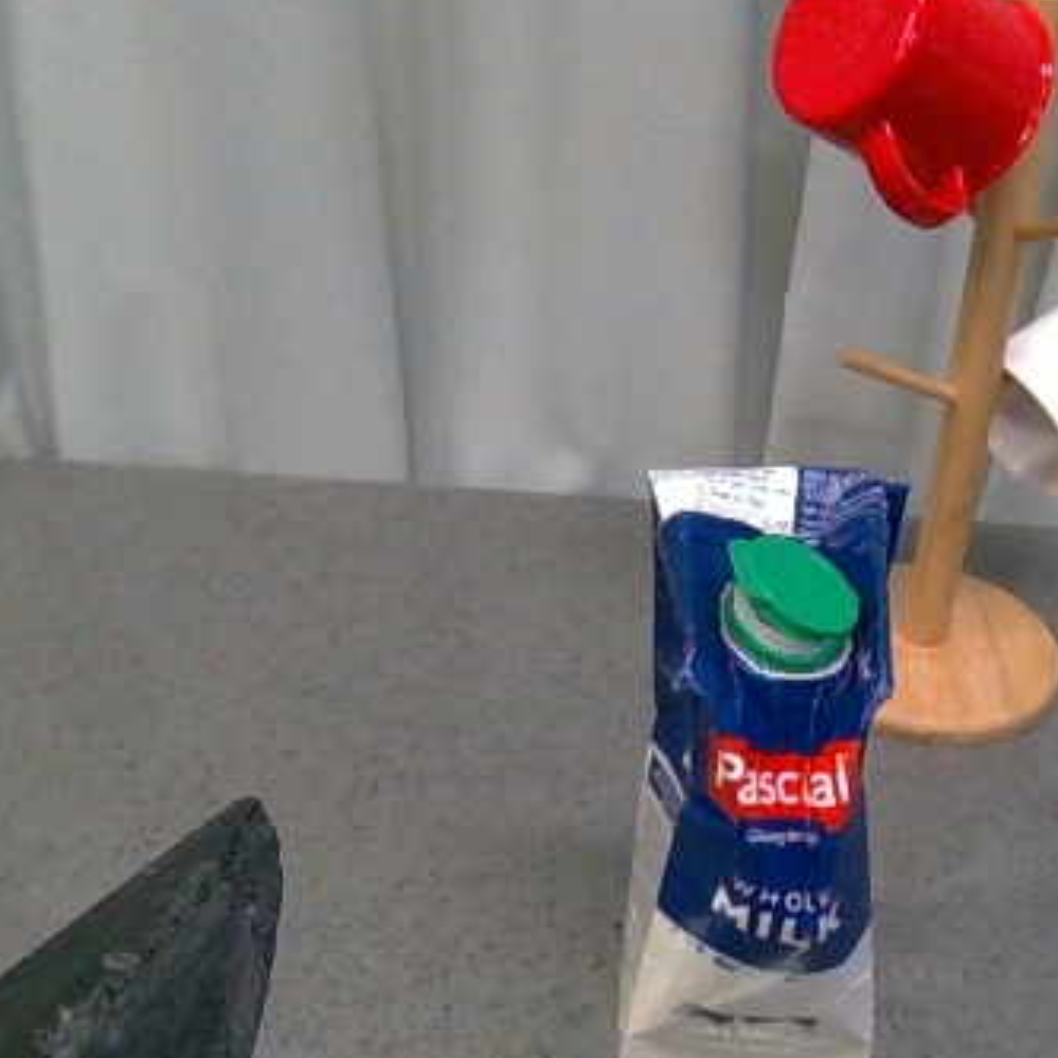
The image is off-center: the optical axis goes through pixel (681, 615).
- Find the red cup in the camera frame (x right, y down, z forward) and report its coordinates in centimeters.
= (7.1, -17.1, 39.1)
